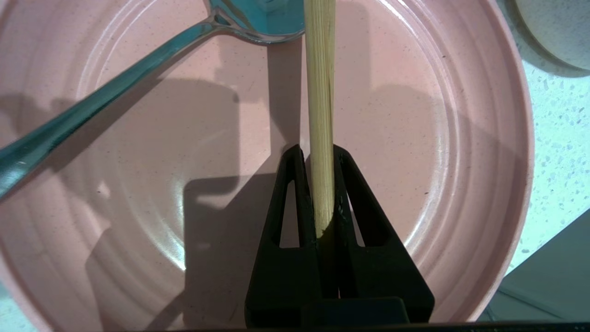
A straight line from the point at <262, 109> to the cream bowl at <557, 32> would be 15.9 centimeters long.
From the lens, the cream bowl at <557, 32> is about 15.4 centimeters away.
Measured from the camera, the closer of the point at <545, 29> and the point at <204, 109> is the point at <204, 109>.
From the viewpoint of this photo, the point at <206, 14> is 12.5 centimeters away.
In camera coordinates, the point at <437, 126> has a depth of 14.5 centimeters.
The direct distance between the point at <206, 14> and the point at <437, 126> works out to 11.7 centimeters.
